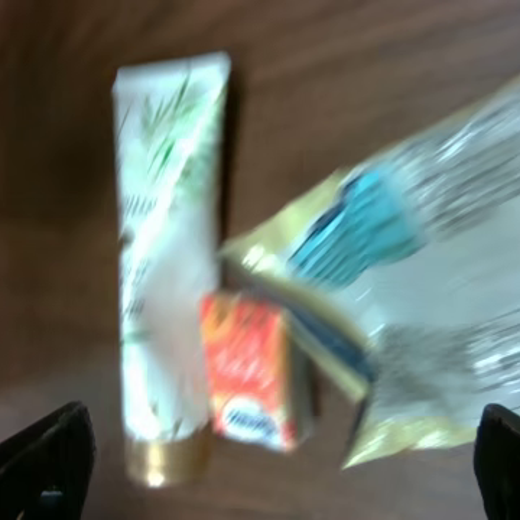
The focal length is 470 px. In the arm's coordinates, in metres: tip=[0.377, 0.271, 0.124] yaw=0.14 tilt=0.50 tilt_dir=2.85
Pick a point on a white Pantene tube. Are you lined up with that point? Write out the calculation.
White Pantene tube: at (168, 94)
Going straight down, the gripper lands at: (400, 292)
Error right in the image ≈ -0.111 m
Error up in the image ≈ 0.080 m
Image right, in the arm's axes = (cos(yaw), sin(yaw)) = (cos(0.14), sin(0.14)) = (0.990, 0.140)
Image up, in the arm's axes = (-sin(yaw), cos(yaw)) = (-0.140, 0.990)
Move = error right × image right + error up × image up = -0.111 × (0.990, 0.140) + 0.080 × (-0.140, 0.990) = (-0.121, 0.064) m
New position = tip + move = (0.377, 0.271) + (-0.121, 0.064) = (0.256, 0.335) m
Distance to move = √((-0.121)² + 0.064²) = 0.137 m
Lined up (within 0.02 m)? 0.137 ≥ 0.02, so no
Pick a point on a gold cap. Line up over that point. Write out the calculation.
Gold cap: at (165, 462)
Going straight down, the gripper lands at: (400, 292)
Error right in the image ≈ -0.104 m
Error up in the image ≈ -0.095 m
Image right, in the arm's axes = (cos(yaw), sin(yaw)) = (cos(0.14), sin(0.14)) = (0.990, 0.140)
Image up, in the arm's axes = (-sin(yaw), cos(yaw)) = (-0.140, 0.990)
Move = error right × image right + error up × image up = -0.104 × (0.990, 0.140) + (-0.095) × (-0.140, 0.990) = (-0.090, -0.109) m
New position = tip + move = (0.377, 0.271) + (-0.090, -0.109) = (0.287, 0.162) m
Distance to move = √((-0.090)² + (-0.109)²) = 0.141 m
Lined up before the move (within 0.02 m)? 0.141 ≥ 0.02, so no
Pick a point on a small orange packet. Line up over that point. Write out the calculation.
Small orange packet: at (254, 366)
Going straight down, the gripper lands at: (400, 292)
Error right in the image ≈ -0.064 m
Error up in the image ≈ -0.043 m
Image right, in the arm's axes = (cos(yaw), sin(yaw)) = (cos(0.14), sin(0.14)) = (0.990, 0.140)
Image up, in the arm's axes = (-sin(yaw), cos(yaw)) = (-0.140, 0.990)
Move = error right × image right + error up × image up = -0.064 × (0.990, 0.140) + (-0.043) × (-0.140, 0.990) = (-0.057, -0.052) m
New position = tip + move = (0.377, 0.271) + (-0.057, -0.052) = (0.320, 0.219) m
Distance to move = √((-0.057)² + (-0.052)²) = 0.077 m
Lined up before the move (within 0.02 m)? 0.077 ≥ 0.02, so no
